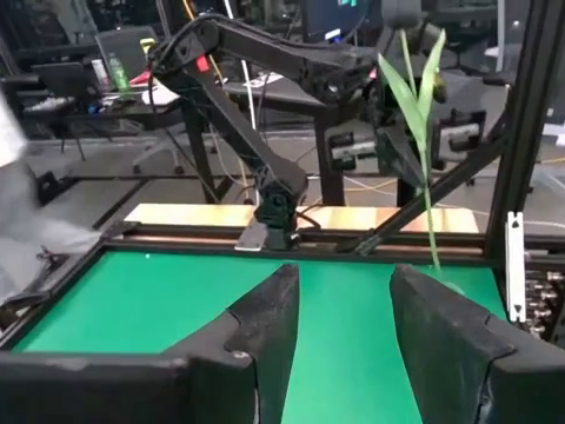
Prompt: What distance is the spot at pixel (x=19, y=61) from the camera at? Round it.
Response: 3.5m

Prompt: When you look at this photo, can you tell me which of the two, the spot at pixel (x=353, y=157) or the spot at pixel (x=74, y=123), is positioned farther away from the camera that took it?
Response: the spot at pixel (x=74, y=123)

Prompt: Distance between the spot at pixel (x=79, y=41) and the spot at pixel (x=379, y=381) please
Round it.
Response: 4.0m

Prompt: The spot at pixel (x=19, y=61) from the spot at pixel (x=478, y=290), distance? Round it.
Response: 4.2m

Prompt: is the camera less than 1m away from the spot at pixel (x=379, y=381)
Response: yes

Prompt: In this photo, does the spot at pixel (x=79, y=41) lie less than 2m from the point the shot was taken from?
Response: no

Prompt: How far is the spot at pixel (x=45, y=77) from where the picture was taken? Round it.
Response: 2.4m

